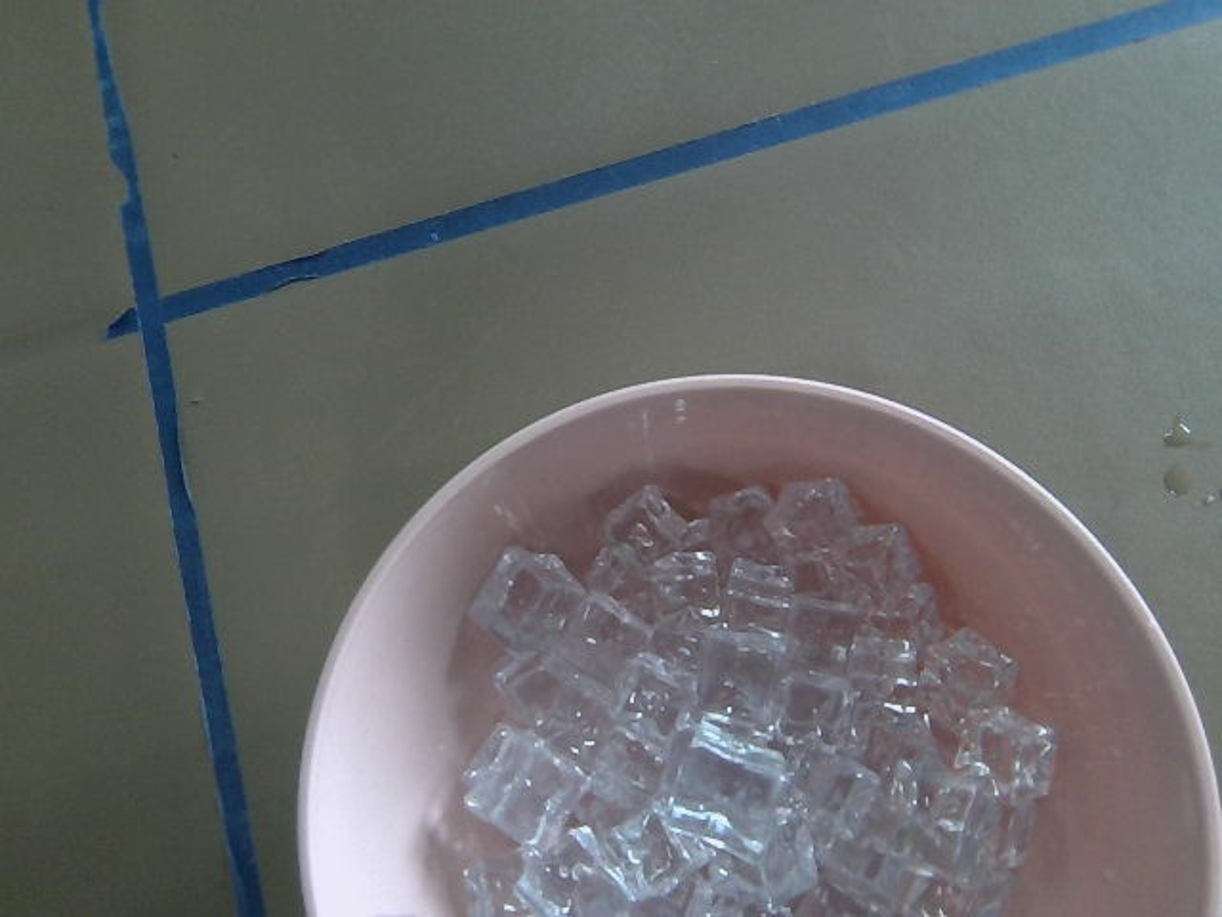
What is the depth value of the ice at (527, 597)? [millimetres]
I'd estimate 262mm.
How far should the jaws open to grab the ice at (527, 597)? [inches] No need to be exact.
Probably around 1in.
